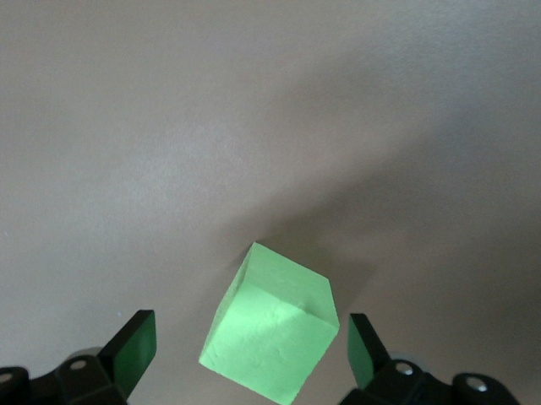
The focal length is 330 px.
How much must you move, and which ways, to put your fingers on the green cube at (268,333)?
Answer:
right: 0.8 cm, down: 0.9 cm, forward: 1.4 cm
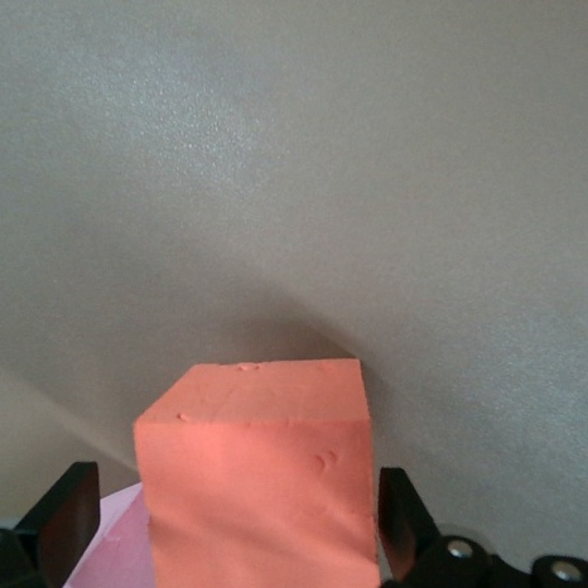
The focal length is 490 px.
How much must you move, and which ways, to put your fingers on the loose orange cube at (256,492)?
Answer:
right: 0.7 cm, up: 1.7 cm, back: 3.5 cm
